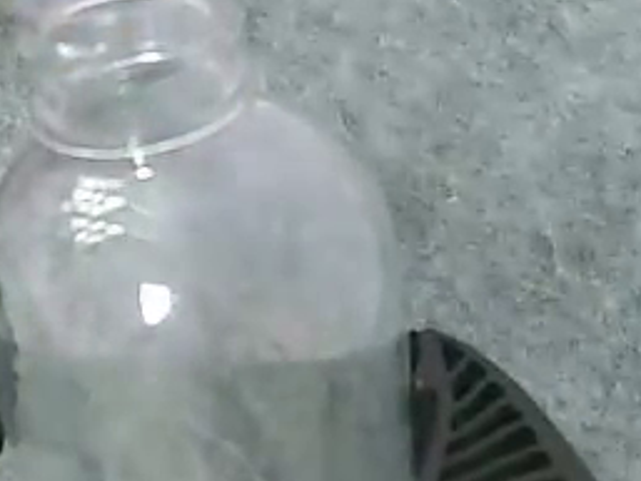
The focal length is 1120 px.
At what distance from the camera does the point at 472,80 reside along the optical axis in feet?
0.983

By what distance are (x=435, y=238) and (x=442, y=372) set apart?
0.506 ft

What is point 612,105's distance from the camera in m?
0.309

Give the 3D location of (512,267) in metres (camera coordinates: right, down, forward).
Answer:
(0.046, 0.006, 0.281)

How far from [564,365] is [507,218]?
0.124 feet

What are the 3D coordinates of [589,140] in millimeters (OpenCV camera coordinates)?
(69, -26, 302)

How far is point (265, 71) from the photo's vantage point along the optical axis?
0.281 metres

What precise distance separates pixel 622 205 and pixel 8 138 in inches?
6.09

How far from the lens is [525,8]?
0.314 metres

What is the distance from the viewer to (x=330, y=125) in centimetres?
28.1

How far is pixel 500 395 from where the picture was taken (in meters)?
0.121

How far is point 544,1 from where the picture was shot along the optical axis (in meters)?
0.317

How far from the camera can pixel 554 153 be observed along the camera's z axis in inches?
11.72

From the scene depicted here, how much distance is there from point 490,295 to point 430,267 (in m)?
0.016
